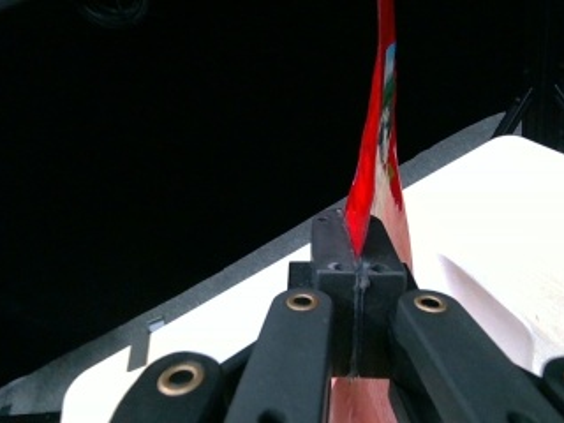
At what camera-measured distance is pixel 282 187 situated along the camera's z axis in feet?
3.48

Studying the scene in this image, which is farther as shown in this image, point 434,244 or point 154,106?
point 154,106

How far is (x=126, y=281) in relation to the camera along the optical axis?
1082 mm

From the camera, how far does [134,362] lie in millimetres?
417

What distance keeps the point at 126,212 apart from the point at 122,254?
0.13 m

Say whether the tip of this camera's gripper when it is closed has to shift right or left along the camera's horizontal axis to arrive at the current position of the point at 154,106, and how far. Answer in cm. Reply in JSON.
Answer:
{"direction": "left", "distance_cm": 29.5}

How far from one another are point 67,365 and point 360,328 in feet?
4.44

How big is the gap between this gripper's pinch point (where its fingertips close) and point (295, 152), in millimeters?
919

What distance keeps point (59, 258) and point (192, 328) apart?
0.74 metres

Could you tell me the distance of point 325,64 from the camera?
0.92 m

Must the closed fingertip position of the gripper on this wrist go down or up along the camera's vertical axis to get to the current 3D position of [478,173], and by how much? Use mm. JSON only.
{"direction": "up", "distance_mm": 51}

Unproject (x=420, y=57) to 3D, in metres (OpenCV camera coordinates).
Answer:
(0.389, -0.434, 1.052)

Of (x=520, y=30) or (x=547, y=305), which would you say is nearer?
(x=547, y=305)

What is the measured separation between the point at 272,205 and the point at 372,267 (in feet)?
3.28

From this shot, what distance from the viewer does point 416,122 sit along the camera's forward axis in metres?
1.17

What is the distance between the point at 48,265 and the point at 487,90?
4.421ft

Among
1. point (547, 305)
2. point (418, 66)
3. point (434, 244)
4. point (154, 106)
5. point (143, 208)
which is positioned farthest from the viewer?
point (418, 66)

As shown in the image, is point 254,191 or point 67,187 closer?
point 67,187

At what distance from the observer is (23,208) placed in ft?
2.96

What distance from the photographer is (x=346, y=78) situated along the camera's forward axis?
37.55 inches

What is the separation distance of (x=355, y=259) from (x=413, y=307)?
0.73 inches

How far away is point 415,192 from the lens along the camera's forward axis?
17.76 inches

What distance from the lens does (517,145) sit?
0.45 meters

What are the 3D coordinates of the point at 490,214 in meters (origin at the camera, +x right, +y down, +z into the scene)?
(0.218, 0.003, 0.386)

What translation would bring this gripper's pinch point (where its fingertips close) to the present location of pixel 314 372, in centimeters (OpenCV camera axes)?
(-1.1, 1.7, -5.7)

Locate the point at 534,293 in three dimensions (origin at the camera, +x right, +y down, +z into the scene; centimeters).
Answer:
(21.3, 6.9, 30.8)

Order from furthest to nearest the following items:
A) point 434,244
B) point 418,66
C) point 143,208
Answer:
point 418,66 → point 143,208 → point 434,244
